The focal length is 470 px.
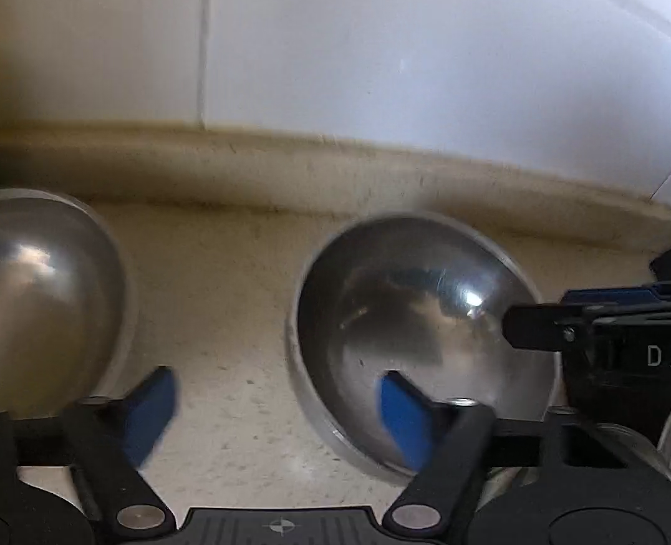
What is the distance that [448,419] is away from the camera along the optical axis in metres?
0.11

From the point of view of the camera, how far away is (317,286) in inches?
7.80

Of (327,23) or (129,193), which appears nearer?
(327,23)

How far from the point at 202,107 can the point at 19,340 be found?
0.15 m

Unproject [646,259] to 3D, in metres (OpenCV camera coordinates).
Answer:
(0.280, -0.012, 0.355)

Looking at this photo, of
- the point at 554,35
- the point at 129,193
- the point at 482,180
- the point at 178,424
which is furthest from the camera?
the point at 482,180

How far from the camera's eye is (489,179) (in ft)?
0.94

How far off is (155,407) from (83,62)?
181 millimetres

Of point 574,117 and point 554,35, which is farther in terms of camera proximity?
point 574,117

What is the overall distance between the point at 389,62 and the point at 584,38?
117 millimetres

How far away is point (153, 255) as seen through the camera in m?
0.24

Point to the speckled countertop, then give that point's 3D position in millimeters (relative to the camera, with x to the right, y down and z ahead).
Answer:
(221,299), at (-59, 14, 238)

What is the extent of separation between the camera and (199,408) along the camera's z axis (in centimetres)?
20.3

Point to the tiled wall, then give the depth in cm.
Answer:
(408,37), 21.5 cm

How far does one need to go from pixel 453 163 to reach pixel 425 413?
20.6 centimetres

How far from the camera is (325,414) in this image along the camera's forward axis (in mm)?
162

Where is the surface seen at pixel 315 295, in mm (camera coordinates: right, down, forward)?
(-8, 10, 197)

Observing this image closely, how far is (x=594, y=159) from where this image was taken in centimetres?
29.8

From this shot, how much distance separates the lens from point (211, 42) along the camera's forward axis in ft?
0.67
